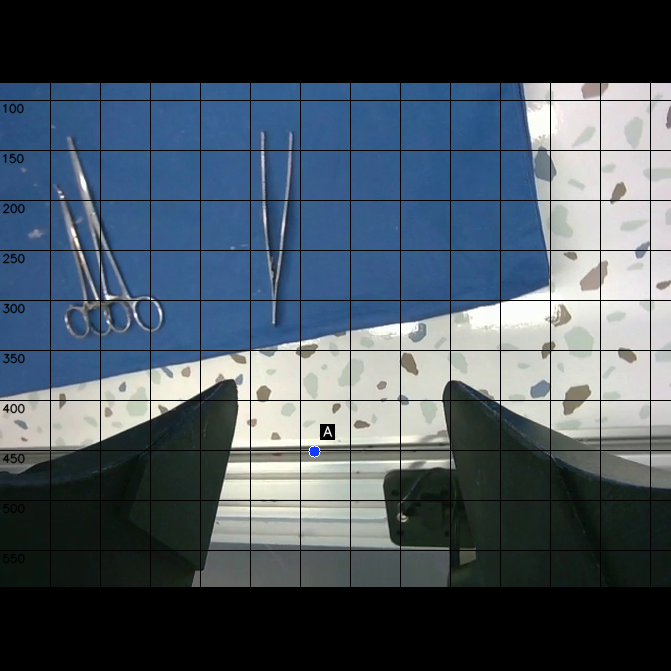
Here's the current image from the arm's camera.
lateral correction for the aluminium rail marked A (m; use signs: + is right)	-0.024
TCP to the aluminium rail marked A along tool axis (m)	0.075
